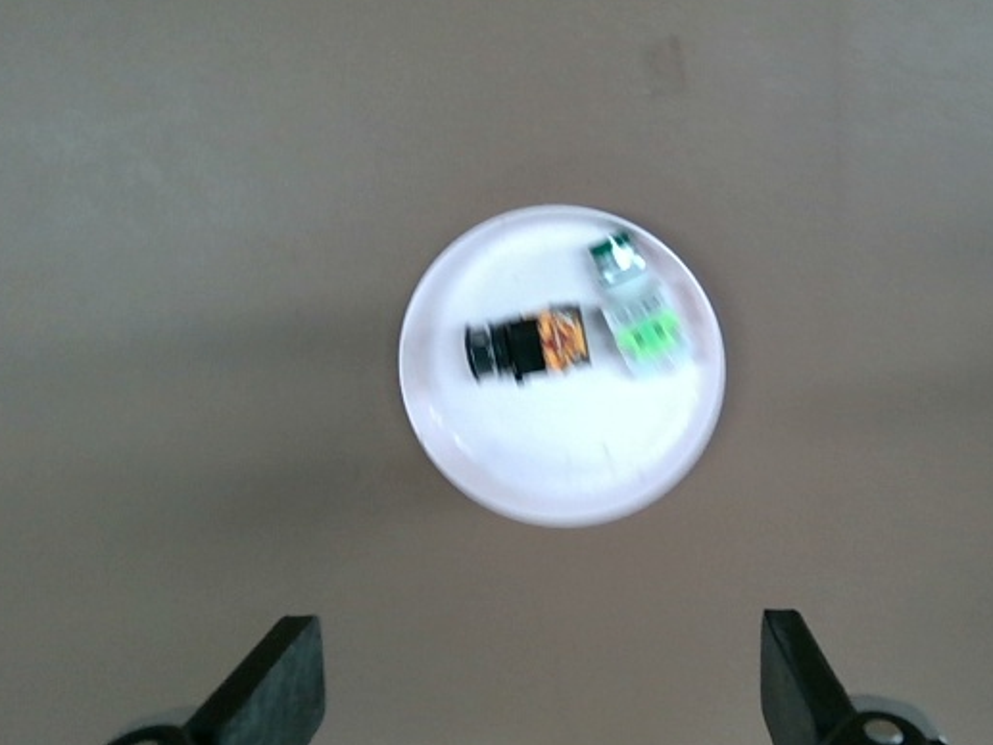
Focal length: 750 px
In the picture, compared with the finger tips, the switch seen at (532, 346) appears higher.
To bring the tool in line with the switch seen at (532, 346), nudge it left.
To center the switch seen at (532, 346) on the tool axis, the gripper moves 2.3 cm left and 4.1 cm up.
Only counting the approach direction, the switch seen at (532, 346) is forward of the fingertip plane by 25.1 cm.
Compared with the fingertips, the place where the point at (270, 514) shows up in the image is higher.
